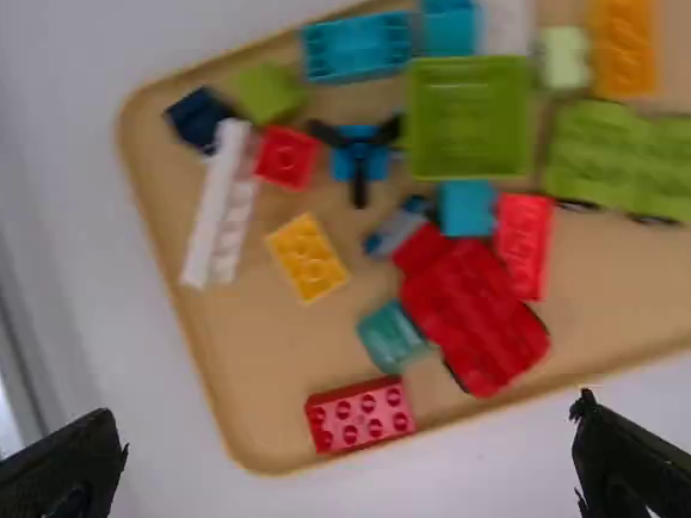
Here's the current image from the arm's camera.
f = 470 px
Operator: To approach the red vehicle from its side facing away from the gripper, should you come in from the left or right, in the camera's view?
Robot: Right
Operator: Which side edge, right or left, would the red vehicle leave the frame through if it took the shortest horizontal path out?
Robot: Right
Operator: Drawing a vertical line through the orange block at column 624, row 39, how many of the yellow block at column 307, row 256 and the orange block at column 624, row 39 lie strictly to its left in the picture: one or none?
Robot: One
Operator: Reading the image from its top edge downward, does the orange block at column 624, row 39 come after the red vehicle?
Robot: No
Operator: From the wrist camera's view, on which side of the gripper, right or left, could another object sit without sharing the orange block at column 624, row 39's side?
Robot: Left
